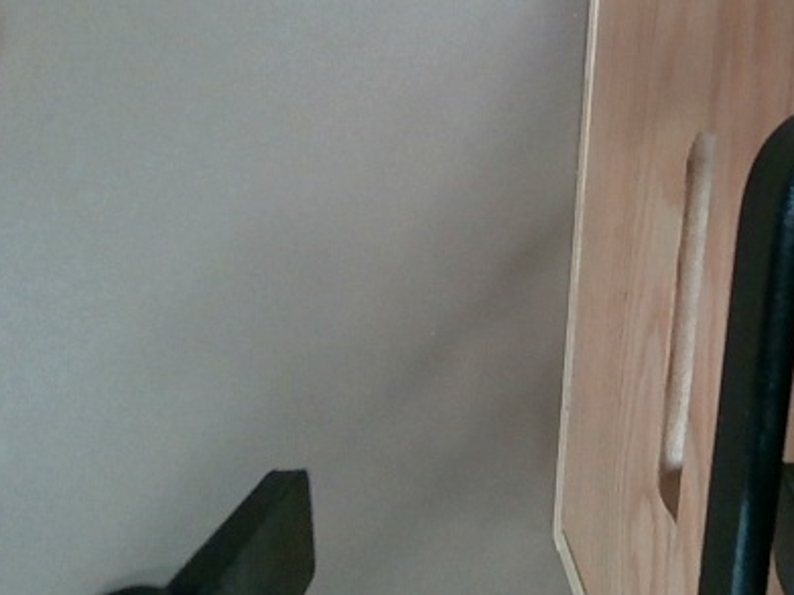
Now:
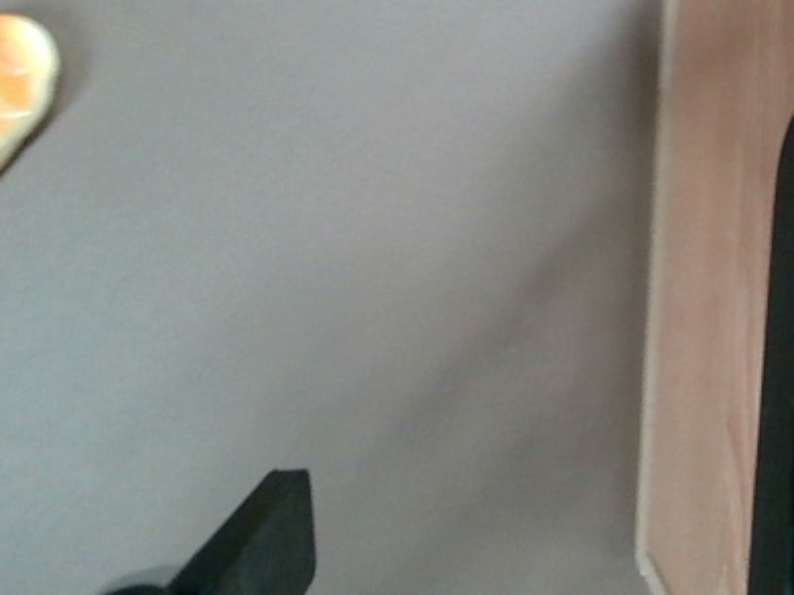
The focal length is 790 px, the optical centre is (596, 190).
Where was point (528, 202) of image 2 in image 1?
[451, 189]
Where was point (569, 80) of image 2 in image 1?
[493, 69]
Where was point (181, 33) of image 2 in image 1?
[93, 12]
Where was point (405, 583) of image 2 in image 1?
[324, 561]
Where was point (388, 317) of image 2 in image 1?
[308, 301]
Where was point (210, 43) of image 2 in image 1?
[123, 24]
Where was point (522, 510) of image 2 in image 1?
[443, 490]
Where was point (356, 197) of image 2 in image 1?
[275, 182]
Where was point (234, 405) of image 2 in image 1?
[151, 386]
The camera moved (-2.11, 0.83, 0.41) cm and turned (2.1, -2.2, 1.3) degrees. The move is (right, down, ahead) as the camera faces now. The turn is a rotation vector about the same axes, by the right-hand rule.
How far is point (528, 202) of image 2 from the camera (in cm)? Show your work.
Match in image 1: (451, 189)
Lens distortion: small
Without the rotation = (451, 189) rotated by (-2.1, 2.2, -1.3) degrees = (482, 221)
Parallax in x = 482 − 528 = -46 px
Pixels from centre = 482 − 596 = -114 px
Depth = (focal length × move right − pixels from centre × move ahead) ÷ parallax = (790 × (-2.11) − (-114) × 0.41) ÷ (-46) = (-1666.9 − (-46.74)) ÷ (-46) = -1620.16 ÷ (-46) = 35.2 cm
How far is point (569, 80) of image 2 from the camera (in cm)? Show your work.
Match in image 1: (493, 69)
Lens distortion: small
Without the rotation = (493, 69) rotated by (-2.1, 2.2, -1.3) degrees = (522, 101)
Parallax in x = 522 − 569 = -47 px
Pixels from centre = 522 − 596 = -74 px
Depth = (focal length × move right − pixels from centre × move ahead) ÷ parallax = (790 × (-2.11) − (-74) × 0.41) ÷ (-47) = (-1666.9 − (-30.34)) ÷ (-47) = -1636.56 ÷ (-47) = 34.8 cm
